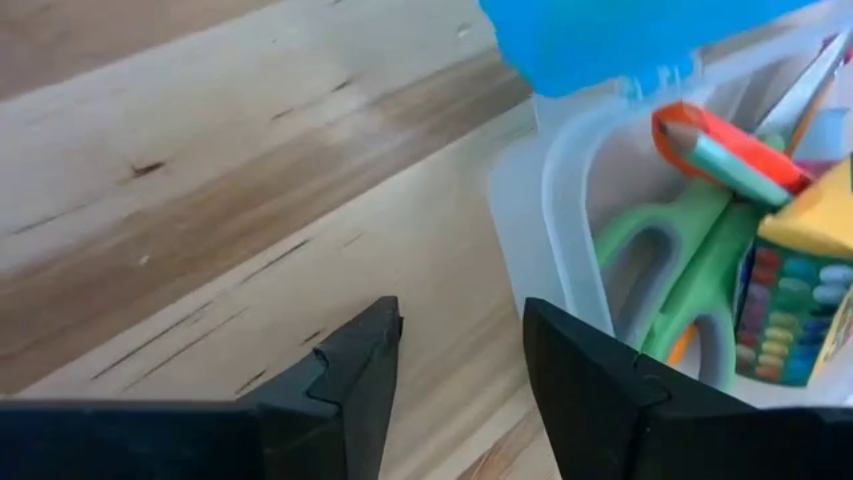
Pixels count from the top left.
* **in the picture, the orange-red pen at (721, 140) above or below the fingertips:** above
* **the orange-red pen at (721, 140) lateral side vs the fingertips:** right
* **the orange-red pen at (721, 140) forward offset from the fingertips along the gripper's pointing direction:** 2.9 cm
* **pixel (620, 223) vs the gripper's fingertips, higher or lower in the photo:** higher
